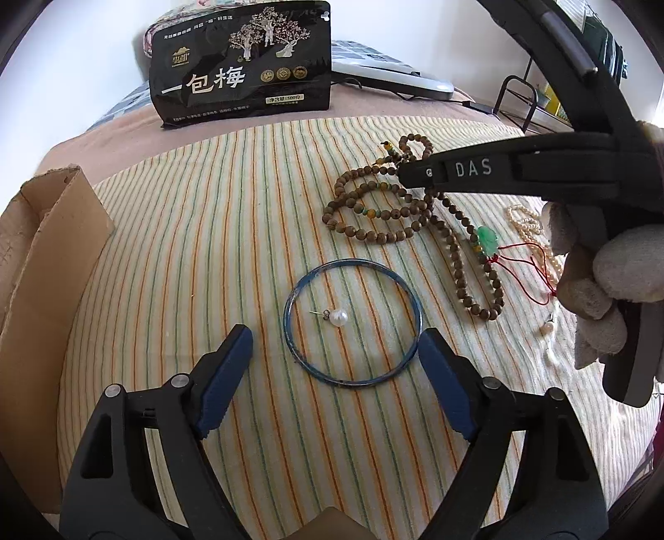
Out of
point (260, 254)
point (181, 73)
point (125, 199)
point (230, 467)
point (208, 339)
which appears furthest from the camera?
point (181, 73)

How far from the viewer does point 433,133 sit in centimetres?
26.0

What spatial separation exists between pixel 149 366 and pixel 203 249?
79 mm

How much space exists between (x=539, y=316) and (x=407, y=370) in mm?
110

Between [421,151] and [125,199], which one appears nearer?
[125,199]

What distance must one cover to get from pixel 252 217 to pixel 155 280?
77mm

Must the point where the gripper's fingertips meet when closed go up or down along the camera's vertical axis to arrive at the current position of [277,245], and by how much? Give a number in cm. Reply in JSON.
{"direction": "up", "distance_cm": 4.5}

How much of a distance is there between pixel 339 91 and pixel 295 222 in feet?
0.983

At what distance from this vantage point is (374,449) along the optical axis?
0.297 feet

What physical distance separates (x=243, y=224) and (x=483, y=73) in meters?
2.193

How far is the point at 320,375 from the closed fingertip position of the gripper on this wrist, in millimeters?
29

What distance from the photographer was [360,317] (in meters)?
0.128

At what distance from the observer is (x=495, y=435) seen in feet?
0.144

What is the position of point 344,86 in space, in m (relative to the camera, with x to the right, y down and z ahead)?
(0.019, -0.295, 0.357)

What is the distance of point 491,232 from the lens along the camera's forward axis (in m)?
0.167

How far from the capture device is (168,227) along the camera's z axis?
0.508 ft

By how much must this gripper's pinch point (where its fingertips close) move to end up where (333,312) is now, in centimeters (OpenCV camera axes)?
(0.0, -1.0, -0.6)

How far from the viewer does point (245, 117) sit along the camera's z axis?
270 millimetres

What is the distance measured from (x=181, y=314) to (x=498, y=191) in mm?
157

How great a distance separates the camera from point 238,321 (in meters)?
0.122

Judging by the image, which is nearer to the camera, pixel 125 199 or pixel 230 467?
pixel 230 467

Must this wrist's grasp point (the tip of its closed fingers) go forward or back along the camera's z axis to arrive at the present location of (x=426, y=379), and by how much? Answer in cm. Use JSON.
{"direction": "back", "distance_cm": 2.0}

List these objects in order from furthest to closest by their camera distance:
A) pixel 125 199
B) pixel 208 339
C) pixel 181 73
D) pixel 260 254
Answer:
pixel 181 73
pixel 125 199
pixel 260 254
pixel 208 339

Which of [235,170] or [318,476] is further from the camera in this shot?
[235,170]

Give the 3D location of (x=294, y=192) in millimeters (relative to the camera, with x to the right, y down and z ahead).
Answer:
(-28, -51, 181)

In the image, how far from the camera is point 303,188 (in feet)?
0.601

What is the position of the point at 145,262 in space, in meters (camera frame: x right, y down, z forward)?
(-0.124, 0.000, 0.137)
